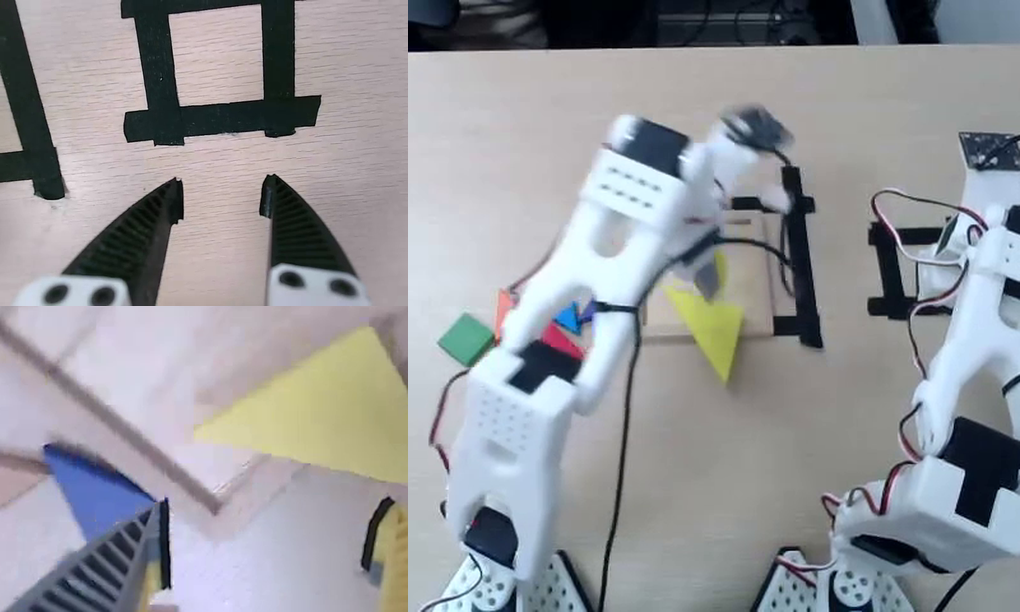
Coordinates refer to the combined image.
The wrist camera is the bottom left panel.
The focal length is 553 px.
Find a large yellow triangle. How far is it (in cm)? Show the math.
Location: (335, 413)
Edges: (324, 467), (354, 331)
Apparent size = sqrt((354 - 324)^2 + (467 - 331)^2) = 139 px
Real size: about 4.8 cm
Distance = focal length * real size / apparent size = 553 * 4.8 / 139 = 19.1 cm
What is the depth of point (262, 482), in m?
0.203
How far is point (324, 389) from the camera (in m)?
0.186
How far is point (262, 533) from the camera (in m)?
0.219
